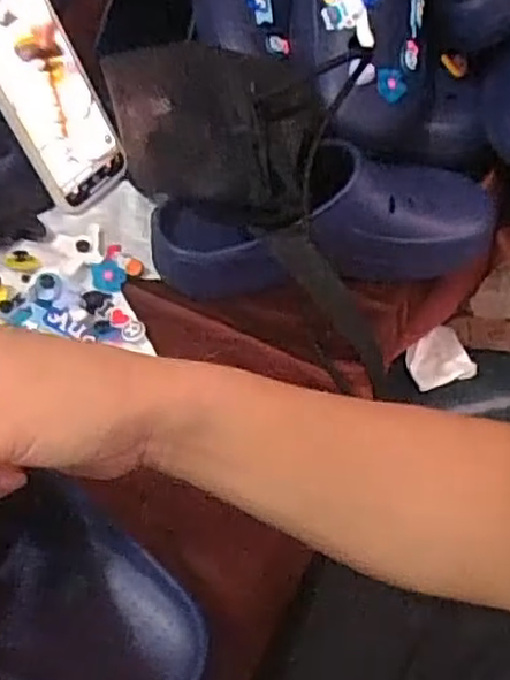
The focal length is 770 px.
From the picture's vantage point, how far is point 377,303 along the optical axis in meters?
0.611

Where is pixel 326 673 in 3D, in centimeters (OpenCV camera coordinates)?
(4.2, 19.5, 43.4)

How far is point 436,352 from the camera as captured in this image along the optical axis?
2.506 ft

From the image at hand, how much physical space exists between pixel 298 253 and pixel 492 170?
0.815 feet

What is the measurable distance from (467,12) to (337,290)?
0.279 metres

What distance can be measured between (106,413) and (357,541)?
0.459ft

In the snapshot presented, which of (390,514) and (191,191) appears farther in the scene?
(191,191)

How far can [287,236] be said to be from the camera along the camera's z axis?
54.0cm

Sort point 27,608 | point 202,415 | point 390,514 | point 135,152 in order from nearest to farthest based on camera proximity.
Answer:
1. point 202,415
2. point 390,514
3. point 27,608
4. point 135,152

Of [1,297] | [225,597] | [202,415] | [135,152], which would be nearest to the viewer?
[202,415]

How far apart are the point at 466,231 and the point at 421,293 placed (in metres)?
0.059

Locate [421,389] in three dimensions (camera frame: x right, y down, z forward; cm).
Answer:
(16.2, 4.9, 74.7)

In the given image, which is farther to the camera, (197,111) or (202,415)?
(197,111)

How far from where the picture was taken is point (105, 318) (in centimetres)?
53.8

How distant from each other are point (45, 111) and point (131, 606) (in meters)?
0.388

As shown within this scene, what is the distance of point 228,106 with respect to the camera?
0.543 meters

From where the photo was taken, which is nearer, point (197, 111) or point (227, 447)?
point (227, 447)

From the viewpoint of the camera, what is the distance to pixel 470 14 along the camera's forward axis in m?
0.661

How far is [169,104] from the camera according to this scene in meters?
0.566

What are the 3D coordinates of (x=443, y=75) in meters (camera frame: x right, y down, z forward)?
(0.168, -0.234, 0.711)

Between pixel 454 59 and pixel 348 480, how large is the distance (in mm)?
489

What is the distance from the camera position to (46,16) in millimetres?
594

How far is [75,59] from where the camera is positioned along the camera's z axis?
0.619 m
